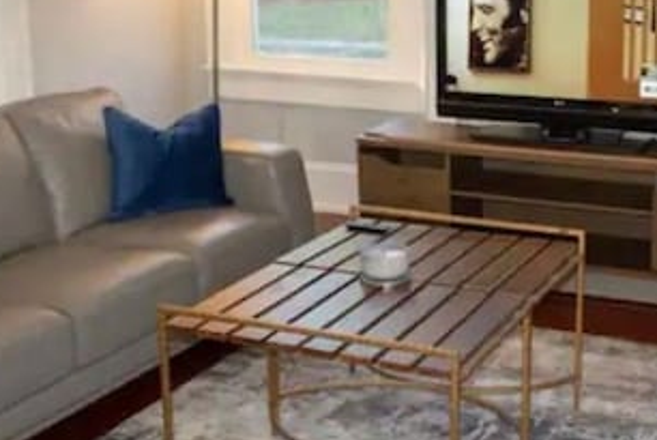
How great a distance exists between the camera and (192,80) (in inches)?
241

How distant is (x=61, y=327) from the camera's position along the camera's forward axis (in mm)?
3381

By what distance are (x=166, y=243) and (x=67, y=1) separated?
5.82 ft

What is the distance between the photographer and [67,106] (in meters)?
4.27

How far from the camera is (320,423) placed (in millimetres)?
3543

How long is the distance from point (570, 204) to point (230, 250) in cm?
133

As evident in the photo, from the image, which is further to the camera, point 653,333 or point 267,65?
point 267,65

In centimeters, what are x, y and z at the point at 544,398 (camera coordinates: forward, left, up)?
(369, -64, -53)

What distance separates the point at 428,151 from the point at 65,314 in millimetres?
1742

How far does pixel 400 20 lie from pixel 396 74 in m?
0.24

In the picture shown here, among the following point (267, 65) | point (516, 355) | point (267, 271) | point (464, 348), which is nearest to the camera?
point (464, 348)

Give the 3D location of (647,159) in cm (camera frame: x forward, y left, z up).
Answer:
(428, -111, 21)

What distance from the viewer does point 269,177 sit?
14.1 feet

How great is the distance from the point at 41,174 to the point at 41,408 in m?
0.95

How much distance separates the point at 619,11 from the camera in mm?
4432

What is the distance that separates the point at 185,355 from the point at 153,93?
7.02ft

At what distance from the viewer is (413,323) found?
2.91 metres

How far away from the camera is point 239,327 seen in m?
2.92

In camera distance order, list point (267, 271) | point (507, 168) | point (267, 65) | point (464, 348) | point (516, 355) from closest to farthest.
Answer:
point (464, 348) < point (267, 271) < point (516, 355) < point (507, 168) < point (267, 65)

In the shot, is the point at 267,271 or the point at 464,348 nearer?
the point at 464,348

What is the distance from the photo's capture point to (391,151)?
4776 mm

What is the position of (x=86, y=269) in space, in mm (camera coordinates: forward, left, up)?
(3663, 697, -141)
